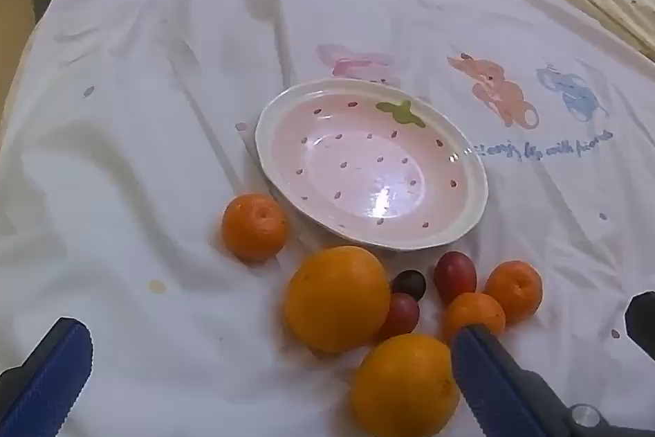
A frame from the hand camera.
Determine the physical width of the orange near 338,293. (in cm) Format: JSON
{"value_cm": 6}
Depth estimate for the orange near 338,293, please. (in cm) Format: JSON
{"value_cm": 23}
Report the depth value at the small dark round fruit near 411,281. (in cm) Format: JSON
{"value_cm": 28}
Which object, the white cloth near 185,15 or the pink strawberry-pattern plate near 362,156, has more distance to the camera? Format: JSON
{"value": "white cloth"}
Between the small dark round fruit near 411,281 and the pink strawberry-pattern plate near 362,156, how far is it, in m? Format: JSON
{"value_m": 0.13}
